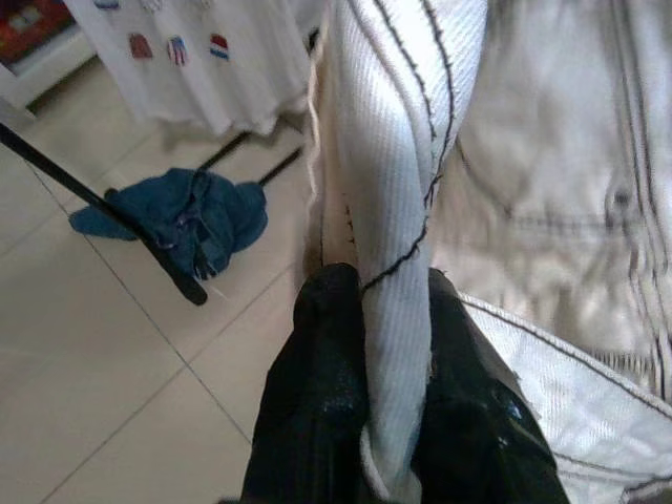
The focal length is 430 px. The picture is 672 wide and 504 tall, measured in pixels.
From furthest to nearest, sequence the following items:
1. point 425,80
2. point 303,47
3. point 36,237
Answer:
point 36,237 > point 303,47 > point 425,80

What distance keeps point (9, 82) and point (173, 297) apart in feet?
2.412

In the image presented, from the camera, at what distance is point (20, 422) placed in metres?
0.860

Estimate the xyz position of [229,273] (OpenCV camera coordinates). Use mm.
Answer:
(-242, 46, 921)

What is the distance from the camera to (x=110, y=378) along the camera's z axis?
870 millimetres

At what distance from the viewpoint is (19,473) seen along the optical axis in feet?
2.739

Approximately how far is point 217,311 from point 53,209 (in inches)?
20.21

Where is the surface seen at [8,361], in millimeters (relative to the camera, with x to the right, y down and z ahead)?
(-711, 234, 899)

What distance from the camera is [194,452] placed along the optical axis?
81.7cm

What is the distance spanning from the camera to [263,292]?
899 millimetres

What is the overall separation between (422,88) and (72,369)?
103.9 cm

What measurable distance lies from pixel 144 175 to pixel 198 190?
0.590ft

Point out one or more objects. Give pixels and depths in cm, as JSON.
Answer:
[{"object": "blue cloth", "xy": [177, 216], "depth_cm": 94.4}]

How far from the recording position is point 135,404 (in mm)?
851

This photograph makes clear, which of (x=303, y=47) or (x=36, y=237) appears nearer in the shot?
(x=303, y=47)

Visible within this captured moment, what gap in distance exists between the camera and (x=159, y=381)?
2.825 feet

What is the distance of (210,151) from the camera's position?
1.034 metres

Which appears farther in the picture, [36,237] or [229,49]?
[36,237]
